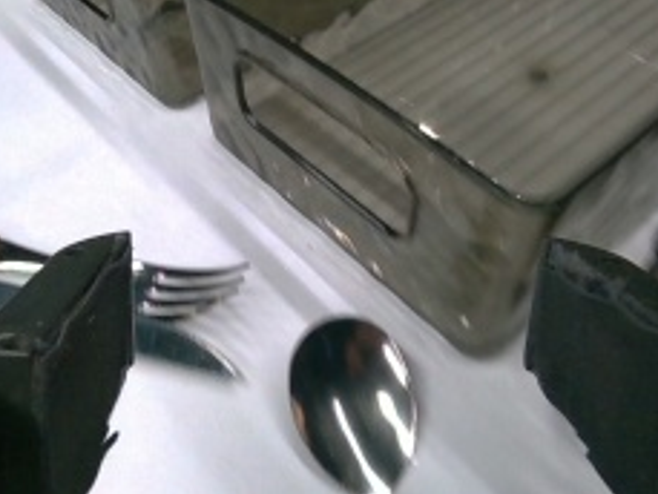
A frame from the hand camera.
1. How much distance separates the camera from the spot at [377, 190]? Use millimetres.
247 mm
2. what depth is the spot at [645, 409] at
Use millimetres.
78 mm
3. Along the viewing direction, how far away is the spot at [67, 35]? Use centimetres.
31.9 cm
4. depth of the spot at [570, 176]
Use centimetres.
24.8 cm
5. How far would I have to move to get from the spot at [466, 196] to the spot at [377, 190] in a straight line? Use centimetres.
9.3 cm
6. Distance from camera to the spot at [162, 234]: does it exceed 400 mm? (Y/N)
N
